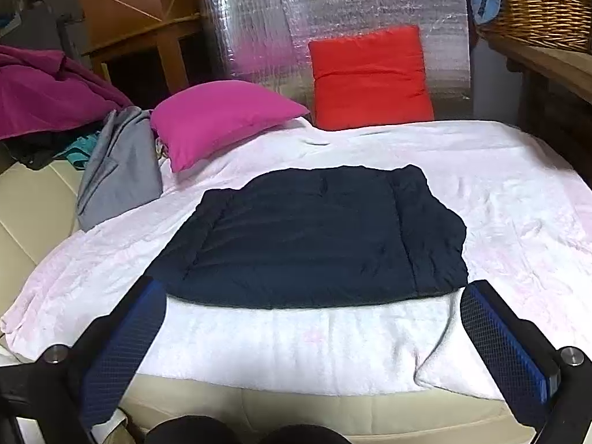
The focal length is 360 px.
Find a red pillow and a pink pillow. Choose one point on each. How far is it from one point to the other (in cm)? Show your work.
Red pillow: pixel (368, 80), depth ≈ 118.5 cm
Pink pillow: pixel (218, 115), depth ≈ 93.1 cm
Gap in the image plane ≈ 47.8 cm
Depth gap = 118.5 - 93.1 = 25.4 cm
Straight-line distance = sqrt(gap in the image plane^2 + depth gap^2) = sqrt(47.8^2 + 25.4^2) = 54.1 cm
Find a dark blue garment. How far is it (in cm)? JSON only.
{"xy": [316, 233], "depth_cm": 56.0}
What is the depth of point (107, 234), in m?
0.791
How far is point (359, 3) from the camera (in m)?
1.207
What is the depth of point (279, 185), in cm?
69.9
